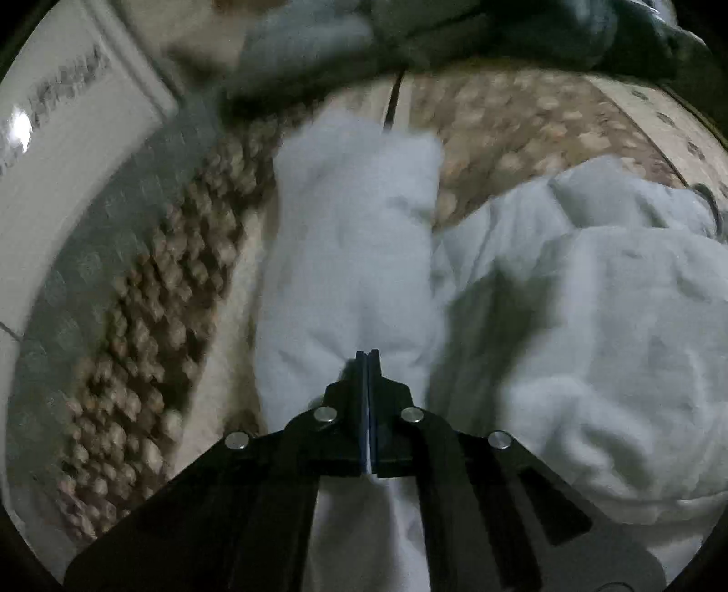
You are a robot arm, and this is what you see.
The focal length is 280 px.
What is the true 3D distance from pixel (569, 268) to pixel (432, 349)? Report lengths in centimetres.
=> 8.8
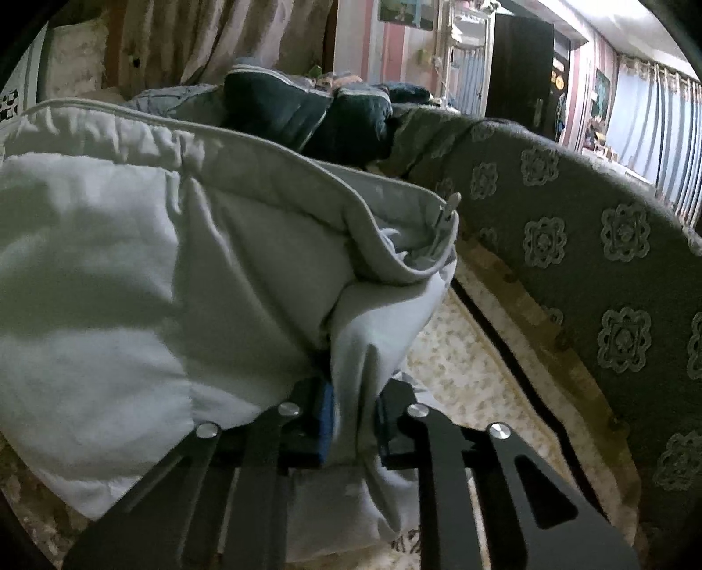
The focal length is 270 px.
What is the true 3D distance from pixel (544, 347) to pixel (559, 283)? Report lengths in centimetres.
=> 8.9
